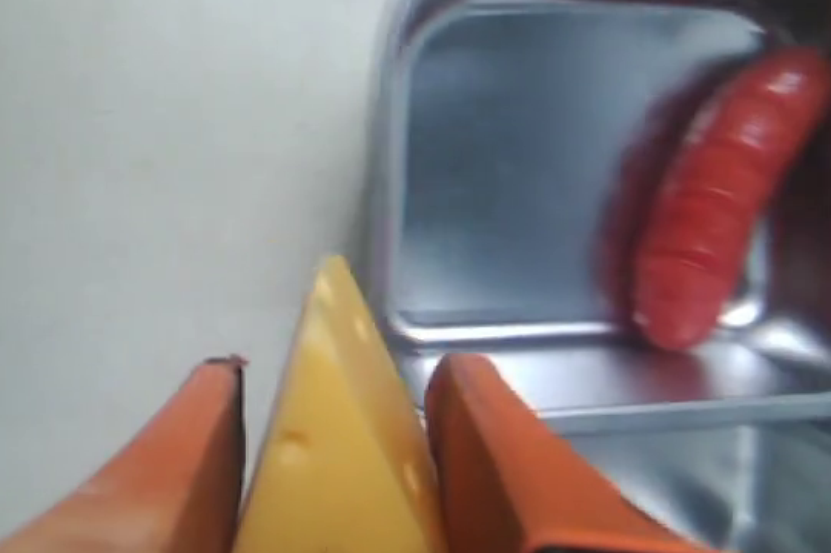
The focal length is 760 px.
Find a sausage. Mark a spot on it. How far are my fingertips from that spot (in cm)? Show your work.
Where the fingertips would meet: pixel (344, 411), depth ~ 12.0 cm
Sausage: pixel (744, 142), depth ~ 21.5 cm
Ahead = object depth - fingertip depth = 21.5 - 12.0 = 9.5 cm
Right of the fingertips ~ 11.2 cm
Down from the fingertips ~ -5.1 cm
Total distance = sqrt(ahead**2 + right**2 + down**2) = sqrt(9.5**2 + 11.2**2 + (-5.1)**2) = 15.5 cm
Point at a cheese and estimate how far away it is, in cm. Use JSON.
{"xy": [338, 533], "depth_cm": 9.5}
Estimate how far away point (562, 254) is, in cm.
23.4
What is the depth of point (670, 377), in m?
0.212
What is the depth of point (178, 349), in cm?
22.5
